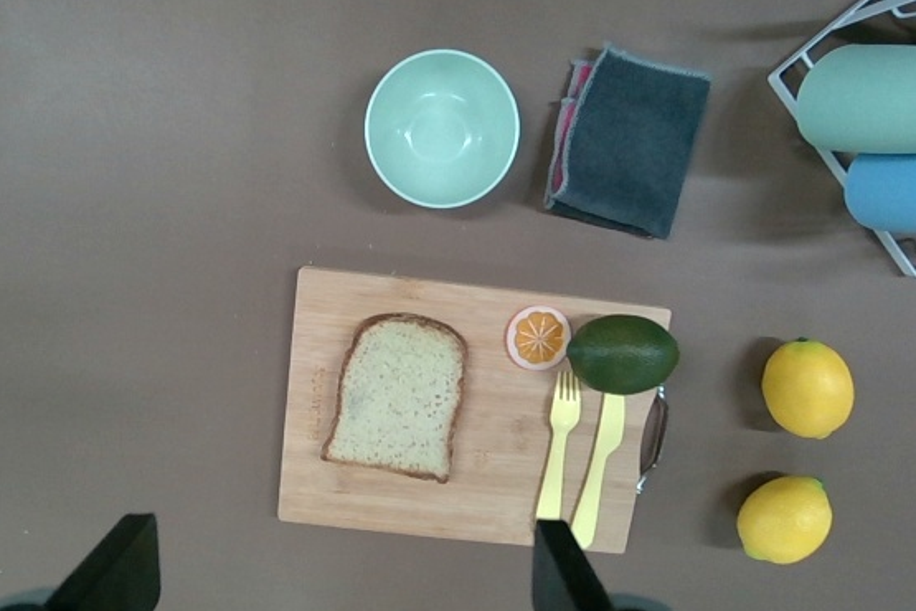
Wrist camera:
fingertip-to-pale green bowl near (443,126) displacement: Right 2.2 inches, then up 6.4 inches, then forward 15.2 inches
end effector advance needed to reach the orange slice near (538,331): 15.4 inches
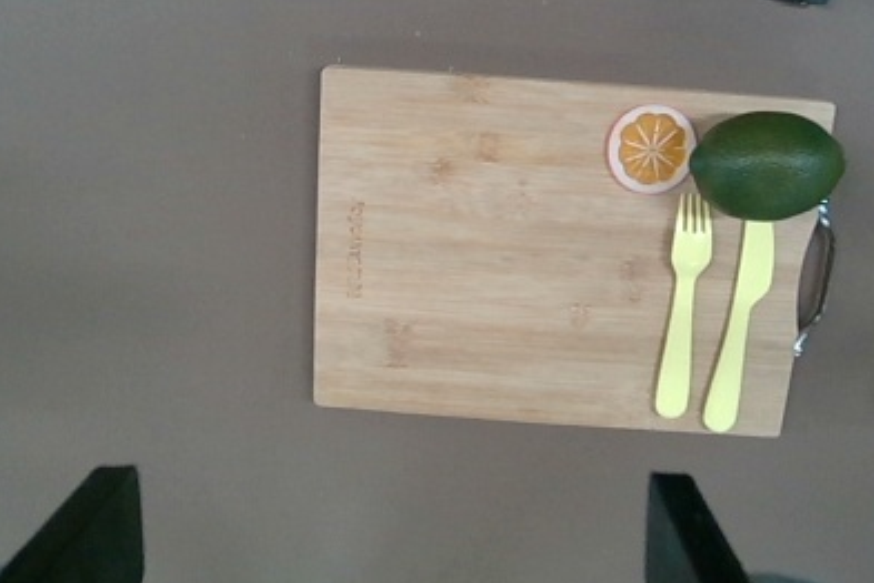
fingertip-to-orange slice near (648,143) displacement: Right 5.3 inches, then up 1.5 inches, then forward 15.4 inches
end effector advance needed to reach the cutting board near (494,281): 16.1 inches
